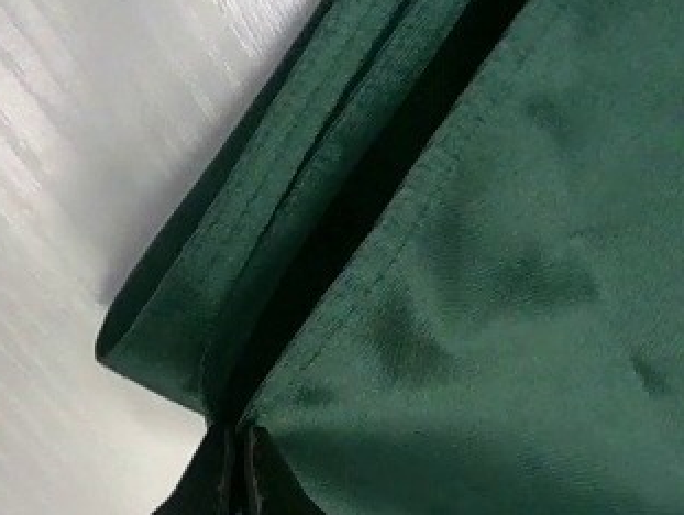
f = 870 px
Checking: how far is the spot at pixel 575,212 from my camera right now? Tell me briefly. The distance from the camera to the spot at pixel 575,212 is 176 millimetres.
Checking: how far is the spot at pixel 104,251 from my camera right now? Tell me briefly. The distance from the camera to the spot at pixel 104,251 is 156 millimetres.
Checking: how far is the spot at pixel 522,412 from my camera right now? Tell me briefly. The distance from the camera to the spot at pixel 522,412 is 198 millimetres.
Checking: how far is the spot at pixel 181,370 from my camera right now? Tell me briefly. The distance from the camera to the spot at pixel 181,370 is 169 millimetres.
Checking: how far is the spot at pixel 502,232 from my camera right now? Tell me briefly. The distance from the camera to the spot at pixel 502,232 is 173 millimetres.
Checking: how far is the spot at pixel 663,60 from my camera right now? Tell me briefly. The distance from the camera to the spot at pixel 663,60 is 165 millimetres.
